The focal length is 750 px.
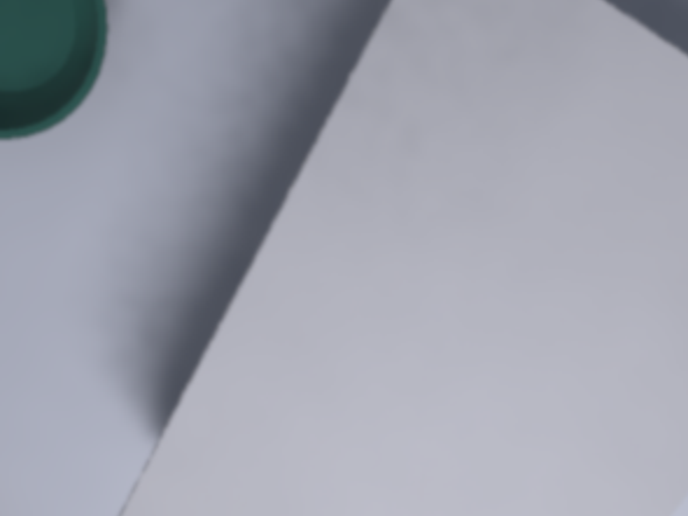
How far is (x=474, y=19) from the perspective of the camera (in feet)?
0.69

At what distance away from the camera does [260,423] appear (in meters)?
0.24

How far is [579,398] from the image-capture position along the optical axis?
0.23 metres

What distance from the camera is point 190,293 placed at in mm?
289

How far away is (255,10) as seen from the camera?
264 mm

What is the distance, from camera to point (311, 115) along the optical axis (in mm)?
270

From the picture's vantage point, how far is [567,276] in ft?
0.73

